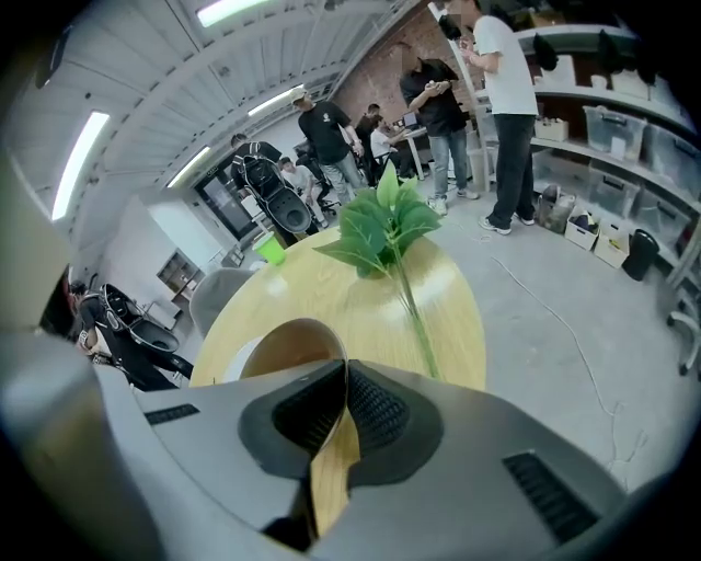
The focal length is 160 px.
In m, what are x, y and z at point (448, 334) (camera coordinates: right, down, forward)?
(0.095, 0.053, 0.138)

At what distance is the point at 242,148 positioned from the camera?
119.2 cm

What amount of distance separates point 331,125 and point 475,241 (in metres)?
1.76

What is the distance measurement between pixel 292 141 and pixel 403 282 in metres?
5.62

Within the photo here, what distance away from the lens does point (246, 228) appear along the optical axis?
4959 mm

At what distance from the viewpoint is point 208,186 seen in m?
3.77

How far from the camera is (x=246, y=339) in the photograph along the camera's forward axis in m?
0.28

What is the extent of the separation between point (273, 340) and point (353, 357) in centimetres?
8.5

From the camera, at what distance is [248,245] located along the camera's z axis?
4933 mm

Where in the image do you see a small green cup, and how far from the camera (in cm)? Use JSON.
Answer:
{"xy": [267, 251], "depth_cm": 41.3}

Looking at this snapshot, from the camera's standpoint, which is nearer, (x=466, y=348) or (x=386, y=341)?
(x=466, y=348)

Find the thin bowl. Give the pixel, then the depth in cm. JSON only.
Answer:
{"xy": [282, 342], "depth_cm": 13.3}

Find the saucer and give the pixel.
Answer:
(243, 358)

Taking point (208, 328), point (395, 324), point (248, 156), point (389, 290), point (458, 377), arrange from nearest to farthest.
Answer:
point (458, 377) < point (395, 324) < point (389, 290) < point (208, 328) < point (248, 156)

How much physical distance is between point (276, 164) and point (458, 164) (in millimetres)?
1813

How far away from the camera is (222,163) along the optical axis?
3.65 metres

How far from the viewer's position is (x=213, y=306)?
1.989 feet

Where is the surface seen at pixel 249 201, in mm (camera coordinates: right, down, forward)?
(-1284, -1008, 1843)

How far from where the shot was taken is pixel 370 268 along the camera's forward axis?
0.23m

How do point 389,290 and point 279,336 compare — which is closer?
point 279,336
